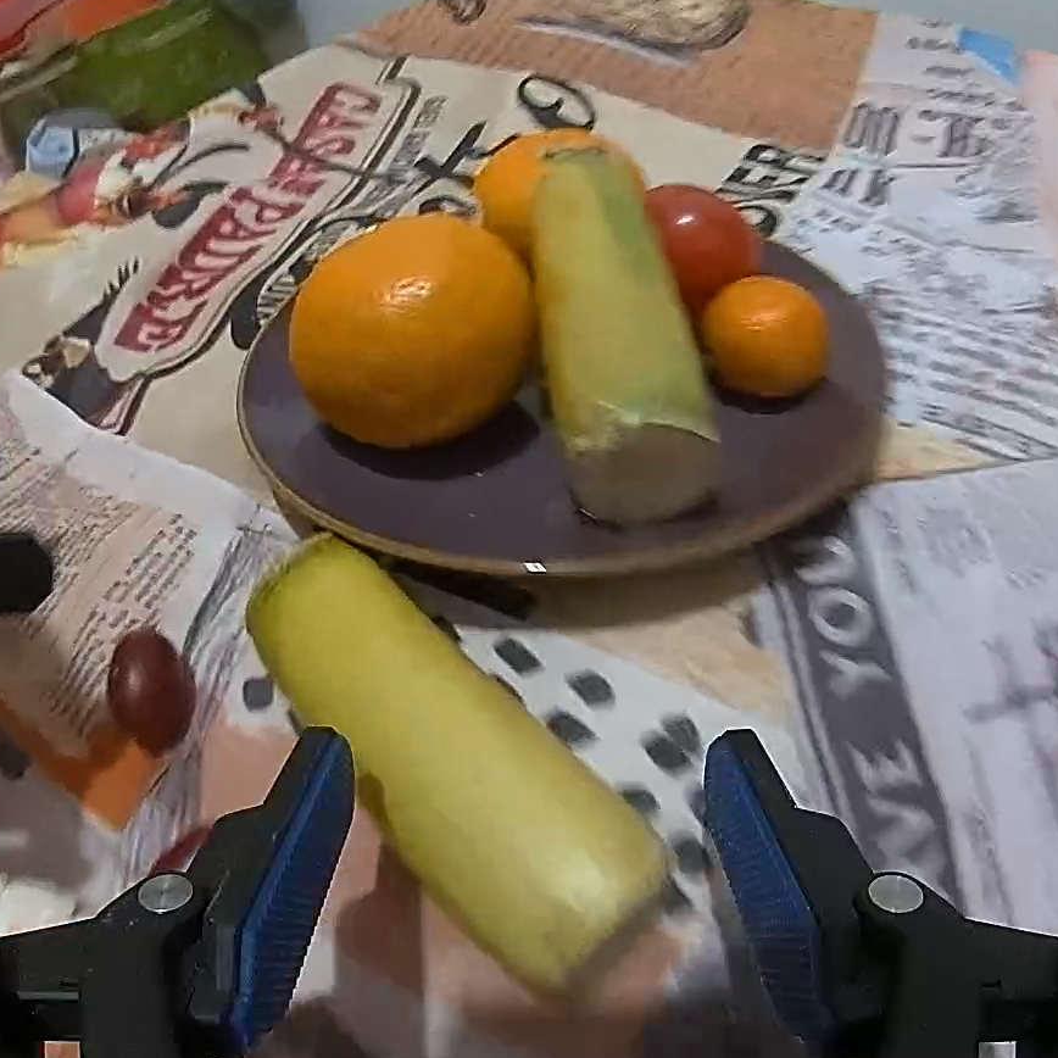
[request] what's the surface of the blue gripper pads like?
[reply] The blue pads have a ridged texture.
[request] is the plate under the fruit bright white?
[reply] No, the plate is a dark purplish-brown colour.
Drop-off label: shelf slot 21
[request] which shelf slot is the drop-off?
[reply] Slot 21
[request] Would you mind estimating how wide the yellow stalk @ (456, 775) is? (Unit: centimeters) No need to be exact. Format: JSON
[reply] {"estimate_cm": 3}
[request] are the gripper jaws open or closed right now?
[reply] The gripper jaws are open.
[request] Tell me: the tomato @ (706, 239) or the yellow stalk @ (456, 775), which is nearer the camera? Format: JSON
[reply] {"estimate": "yellow stalk"}
